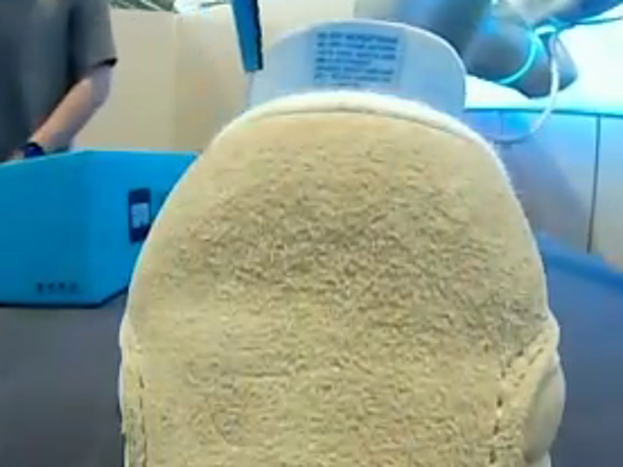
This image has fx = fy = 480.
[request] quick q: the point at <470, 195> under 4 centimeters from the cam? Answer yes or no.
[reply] No.
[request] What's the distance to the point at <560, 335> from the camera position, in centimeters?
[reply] Roughly 33.5 centimeters.
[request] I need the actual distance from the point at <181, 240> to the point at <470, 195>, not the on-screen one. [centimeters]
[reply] Roughly 4.1 centimeters.
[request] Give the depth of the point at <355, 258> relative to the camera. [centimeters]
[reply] Roughly 6.2 centimeters.
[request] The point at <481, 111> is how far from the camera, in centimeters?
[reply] Roughly 197.6 centimeters.
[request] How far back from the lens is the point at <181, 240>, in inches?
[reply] Roughly 2.6 inches.
